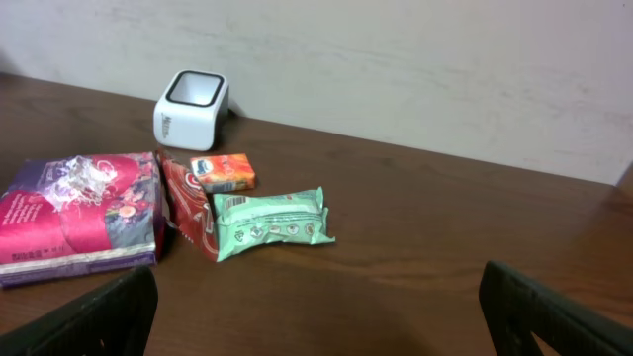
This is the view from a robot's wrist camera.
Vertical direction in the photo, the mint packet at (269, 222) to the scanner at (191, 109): up.
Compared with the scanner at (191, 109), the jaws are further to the right in the image.
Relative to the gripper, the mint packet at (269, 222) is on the left.
